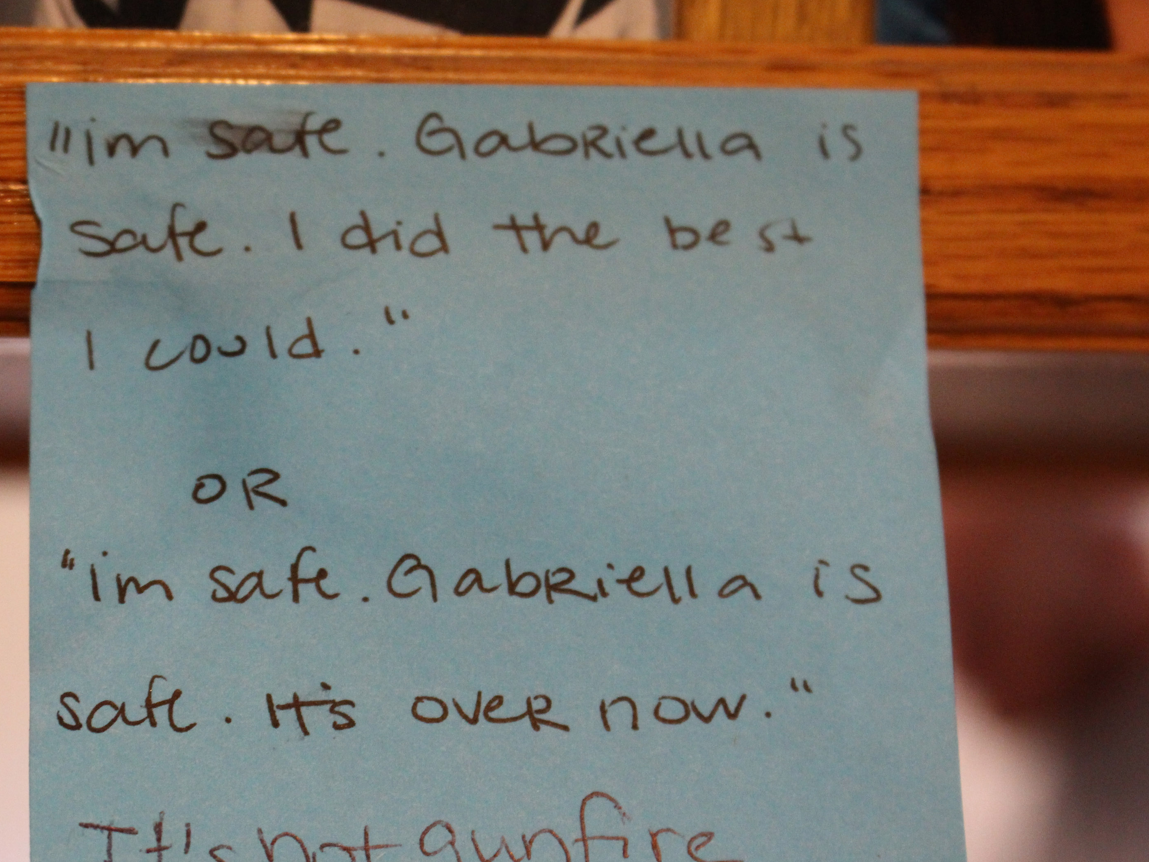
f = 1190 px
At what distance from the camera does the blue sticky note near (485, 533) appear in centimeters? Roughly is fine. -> Approximately 10 centimeters
